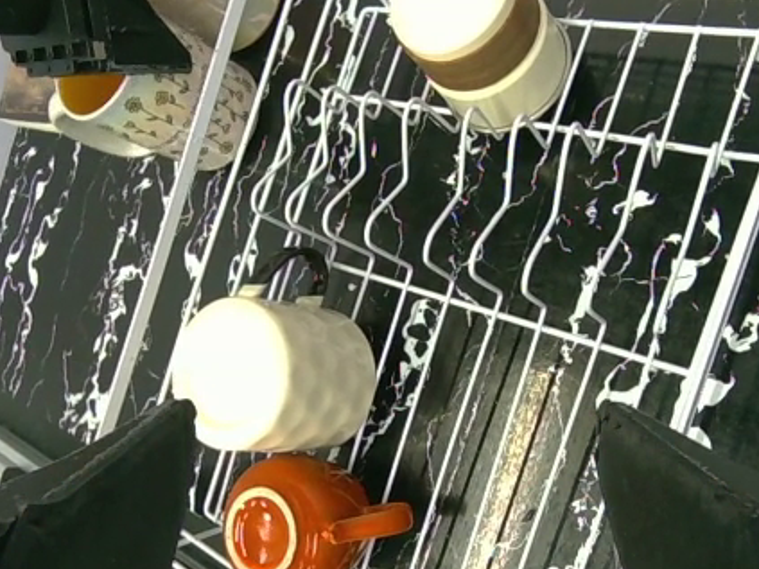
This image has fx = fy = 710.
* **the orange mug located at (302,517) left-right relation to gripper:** left
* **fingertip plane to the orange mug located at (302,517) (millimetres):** 83
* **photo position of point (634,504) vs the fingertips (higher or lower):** lower
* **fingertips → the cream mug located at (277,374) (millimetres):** 214
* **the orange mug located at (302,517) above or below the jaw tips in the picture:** below
